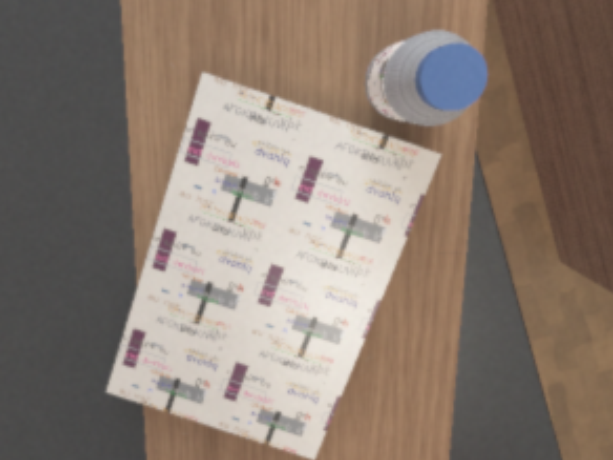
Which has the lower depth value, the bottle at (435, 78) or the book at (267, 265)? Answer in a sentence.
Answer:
The bottle is closer.
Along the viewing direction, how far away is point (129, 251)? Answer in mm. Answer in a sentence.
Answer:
The depth is 437 mm.
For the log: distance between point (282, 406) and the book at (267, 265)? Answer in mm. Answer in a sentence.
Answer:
That's roughly 103 mm.
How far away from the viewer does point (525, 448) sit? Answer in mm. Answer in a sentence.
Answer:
That's 484 mm.
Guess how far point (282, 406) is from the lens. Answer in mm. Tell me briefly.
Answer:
About 432 mm from the camera.
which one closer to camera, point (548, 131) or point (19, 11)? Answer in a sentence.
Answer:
Point (19, 11) sits closer.
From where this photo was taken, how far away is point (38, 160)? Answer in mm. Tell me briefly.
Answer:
Roughly 420 mm from the viewpoint.
